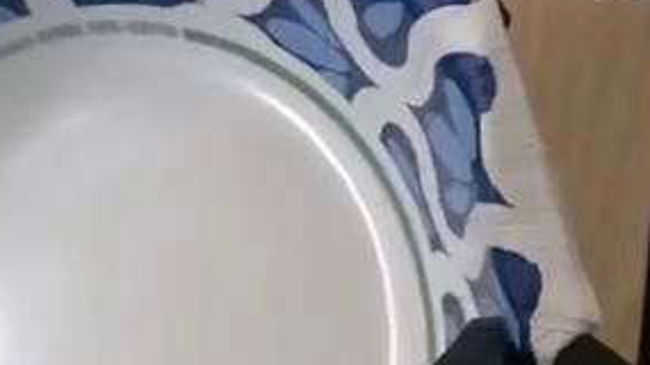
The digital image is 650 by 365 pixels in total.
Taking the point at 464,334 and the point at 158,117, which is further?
the point at 158,117

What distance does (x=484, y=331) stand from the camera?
0.314ft

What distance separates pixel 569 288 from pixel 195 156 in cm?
8.9

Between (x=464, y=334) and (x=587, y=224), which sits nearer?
(x=464, y=334)

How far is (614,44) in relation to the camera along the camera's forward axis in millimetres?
179

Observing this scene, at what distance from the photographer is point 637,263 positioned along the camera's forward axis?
0.172m

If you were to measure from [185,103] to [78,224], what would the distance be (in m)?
0.033

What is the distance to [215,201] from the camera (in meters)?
0.156

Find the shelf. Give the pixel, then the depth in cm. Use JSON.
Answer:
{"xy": [598, 147], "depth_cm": 17.5}

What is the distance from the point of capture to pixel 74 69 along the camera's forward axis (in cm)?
16.1

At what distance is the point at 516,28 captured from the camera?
180 mm

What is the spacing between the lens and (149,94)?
159 mm

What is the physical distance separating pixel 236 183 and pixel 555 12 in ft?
0.295

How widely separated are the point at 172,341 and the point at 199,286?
0.013m

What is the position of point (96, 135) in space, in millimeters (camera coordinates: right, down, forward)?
(-45, -9, 161)

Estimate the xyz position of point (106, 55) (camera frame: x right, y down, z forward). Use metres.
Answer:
(-0.043, -0.025, 0.160)

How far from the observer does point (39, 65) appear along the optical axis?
160 millimetres
